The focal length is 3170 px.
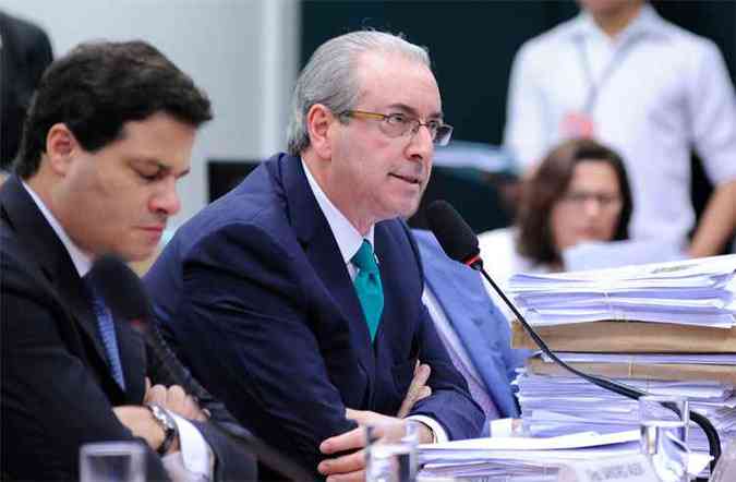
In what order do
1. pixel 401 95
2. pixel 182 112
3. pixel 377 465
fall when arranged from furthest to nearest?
1. pixel 401 95
2. pixel 182 112
3. pixel 377 465

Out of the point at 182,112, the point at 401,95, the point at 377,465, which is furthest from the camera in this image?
the point at 401,95

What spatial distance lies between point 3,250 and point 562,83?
697 centimetres

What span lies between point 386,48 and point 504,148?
748cm

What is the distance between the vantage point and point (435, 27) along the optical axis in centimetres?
1347

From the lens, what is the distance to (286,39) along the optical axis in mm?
13109

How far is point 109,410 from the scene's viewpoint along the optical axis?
412 centimetres

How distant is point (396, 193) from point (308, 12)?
8.08 meters

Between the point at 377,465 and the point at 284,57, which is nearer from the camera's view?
the point at 377,465

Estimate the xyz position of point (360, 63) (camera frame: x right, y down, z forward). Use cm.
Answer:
(-1, -30, 529)

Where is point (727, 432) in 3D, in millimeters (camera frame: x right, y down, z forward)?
(581, 309, 5117)

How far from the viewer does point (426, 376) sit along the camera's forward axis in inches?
219

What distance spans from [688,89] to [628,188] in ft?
4.76

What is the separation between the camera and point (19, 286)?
4.10 m

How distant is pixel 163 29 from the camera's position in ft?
37.5

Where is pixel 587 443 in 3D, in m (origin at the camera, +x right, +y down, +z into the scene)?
(0.31, 0.29, 4.52)

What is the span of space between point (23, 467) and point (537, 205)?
17.5 feet

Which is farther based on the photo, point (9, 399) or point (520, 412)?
point (520, 412)

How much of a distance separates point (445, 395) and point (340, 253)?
1.23 feet

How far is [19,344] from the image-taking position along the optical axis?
407 centimetres

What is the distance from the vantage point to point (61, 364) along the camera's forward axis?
4098mm

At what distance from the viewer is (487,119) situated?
13.5 meters

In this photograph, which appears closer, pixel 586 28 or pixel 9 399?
pixel 9 399
